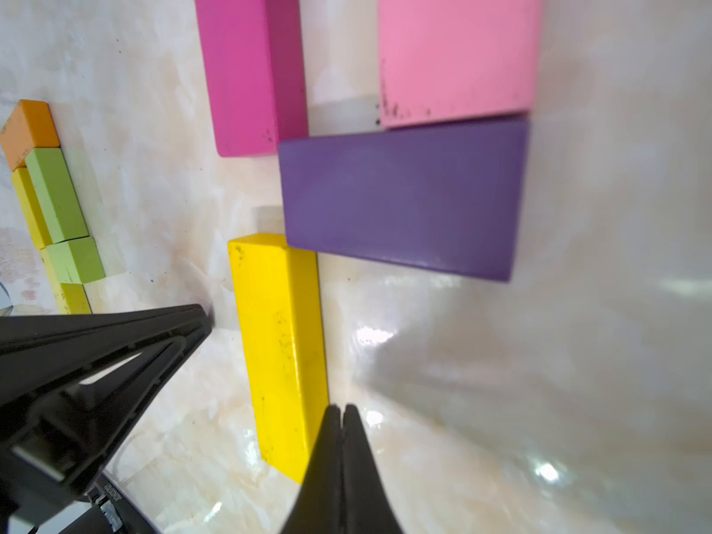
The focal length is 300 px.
**Question:** Give an estimate of the distance between the yellow block seen at (27, 208) and the surface at (378, 351). I need it in millimetres.
**Answer:** About 314 mm apart.

**Question:** how far away is the yellow block seen at (27, 208) from the camera in this shot
I need it in millimetres.
**Answer:** 234 mm, roughly.

**Question:** Guess how far the orange block seen at (27, 130) is from the lens. I need it in millimetres.
**Answer:** 193 mm, roughly.

**Question:** Please compute the straight-line distance between the orange block seen at (27, 130) and the surface at (577, 255). I need it in millimetres.
**Answer:** I get 311 mm.

**Question:** How far into the scene is the surface at (378, 351), counting from the camera (millimetres)?
**Answer:** It's about 101 mm away.

**Question:** Please tell me the depth of the surface at (114, 250) as seen from the camera. I need it in millimetres.
**Answer:** Roughly 197 mm.

**Question:** Say the depth of the surface at (577, 255). I need it in millimetres.
**Answer:** It's 66 mm away.

**Question:** Could you estimate how far the surface at (53, 240) is from the camera (millimetres)?
**Answer:** 216 mm from the camera.

